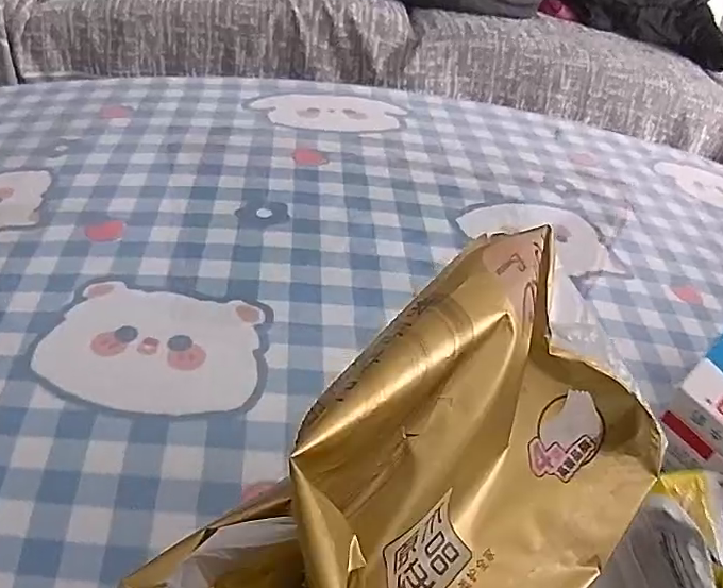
Estimate the depth separation of the spot at 31,108 relative to the spot at 122,450.
A: 5 inches
B: 9 inches
C: 19 inches
-> B
Estimate the depth separation of the spot at 444,168 relative to the spot at 586,531.
A: 11 inches
B: 7 inches
C: 19 inches
D: 4 inches
-> A
Estimate the depth separation of the spot at 382,152 relative to the spot at 458,313.
A: 7 inches
B: 12 inches
-> B
Next, the distance between the spot at 625,171 and the spot at 458,313.
A: 9 inches
B: 17 inches
-> B
Could you estimate how far the spot at 625,171 is from the camera?
A: 20 inches
B: 10 inches
-> A
